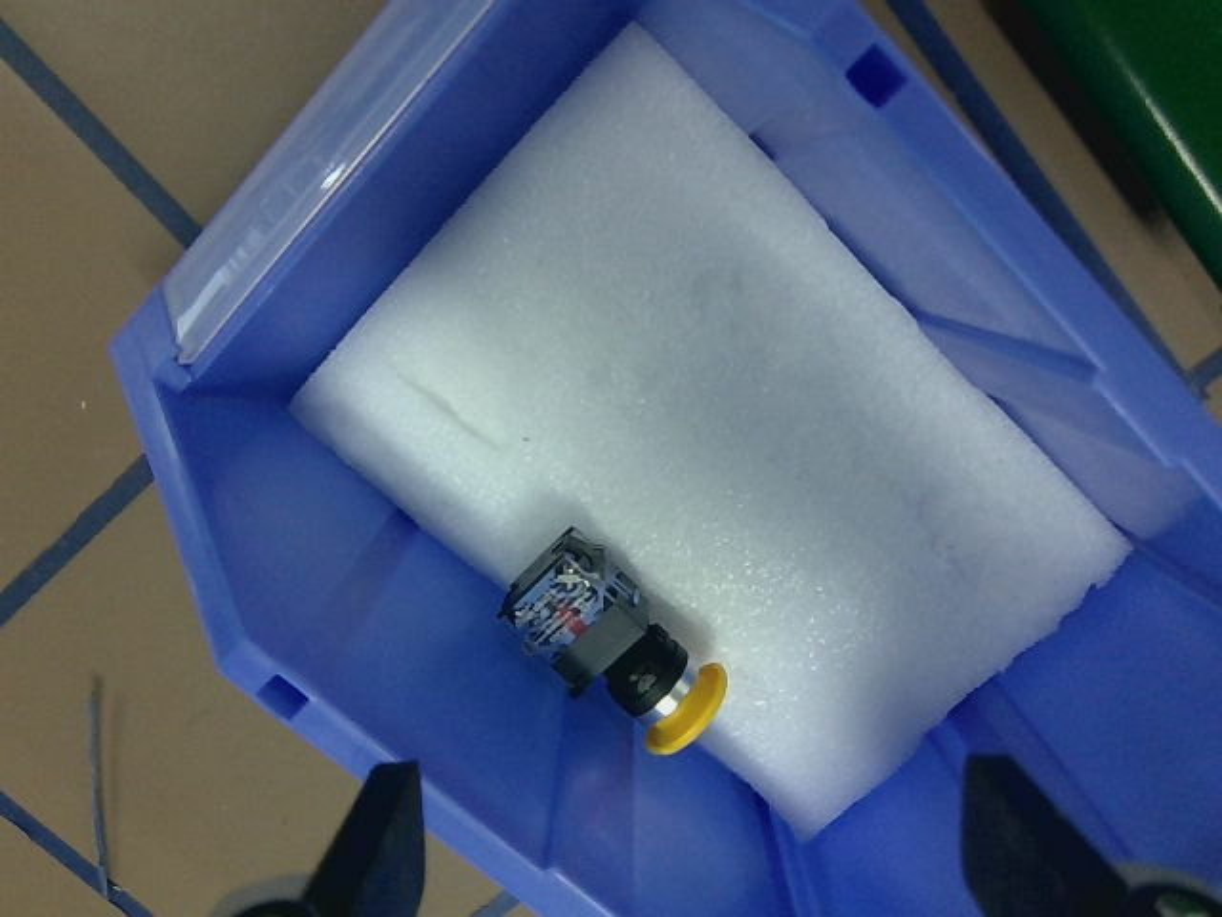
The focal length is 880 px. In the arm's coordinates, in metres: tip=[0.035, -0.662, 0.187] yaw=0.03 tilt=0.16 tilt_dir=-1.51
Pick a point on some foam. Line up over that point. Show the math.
Foam: pixel (638, 348)
Going straight down, the gripper lands at: (649, 505)
Gap right in the image ≈ -0.003 m
Gap up in the image ≈ 0.056 m
Image right, in the arm's axes = (cos(yaw), sin(yaw)) = (cos(0.03), sin(0.03)) = (1.000, 0.030)
Image up, in the arm's axes = (-sin(yaw), cos(yaw)) = (-0.030, 1.000)
Move = gap right × image right + gap up × image up = -0.003 × (1.000, 0.030) + 0.056 × (-0.030, 1.000) = (-0.005, 0.056) m
Target = tip + move = (0.035, -0.662) + (-0.005, 0.056) = (0.030, -0.606) m
Length of the move = √((-0.005)² + 0.056²) = 0.056 m
Already lined up (within 0.02 m)? 0.056 ≥ 0.02, so no
